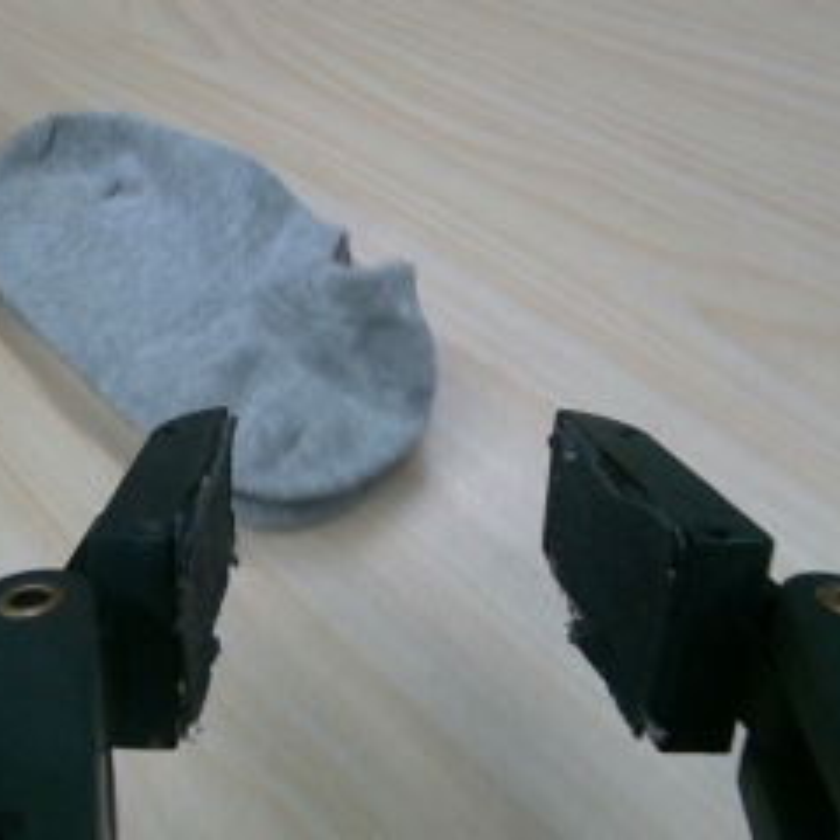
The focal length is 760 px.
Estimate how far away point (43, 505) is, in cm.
19.2
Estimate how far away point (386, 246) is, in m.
0.232
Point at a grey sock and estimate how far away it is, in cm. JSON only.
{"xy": [173, 271], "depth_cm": 21.6}
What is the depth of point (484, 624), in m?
0.168
